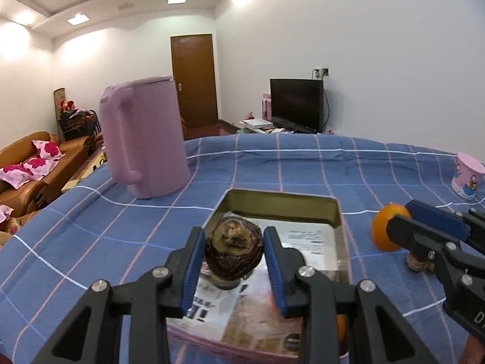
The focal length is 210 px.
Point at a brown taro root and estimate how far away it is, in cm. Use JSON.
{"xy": [235, 242], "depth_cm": 11.1}
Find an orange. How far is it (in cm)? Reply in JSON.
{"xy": [379, 236], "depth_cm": 11.6}
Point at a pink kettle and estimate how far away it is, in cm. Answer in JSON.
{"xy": [140, 120], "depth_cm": 30.3}
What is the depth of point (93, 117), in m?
3.121
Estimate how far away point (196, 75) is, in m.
3.867
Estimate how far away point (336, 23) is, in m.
1.129
